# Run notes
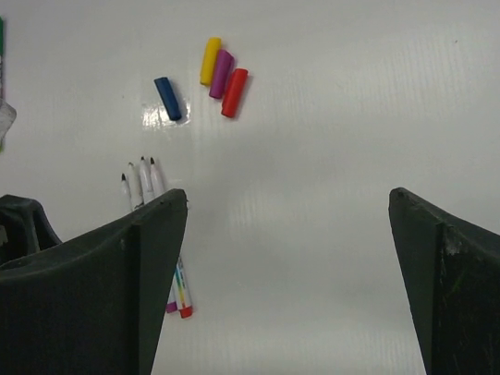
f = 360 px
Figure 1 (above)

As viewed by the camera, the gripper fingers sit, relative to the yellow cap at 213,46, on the right.
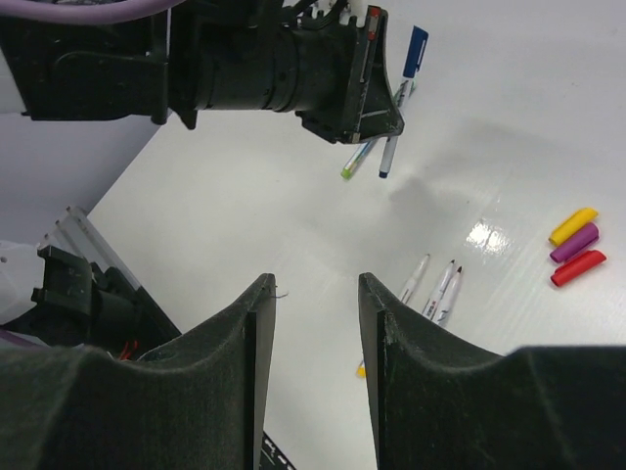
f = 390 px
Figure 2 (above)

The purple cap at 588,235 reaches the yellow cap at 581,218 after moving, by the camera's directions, 0.1 cm to the left, 1.5 cm up and 0.8 cm forward.
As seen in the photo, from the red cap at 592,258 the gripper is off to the left.
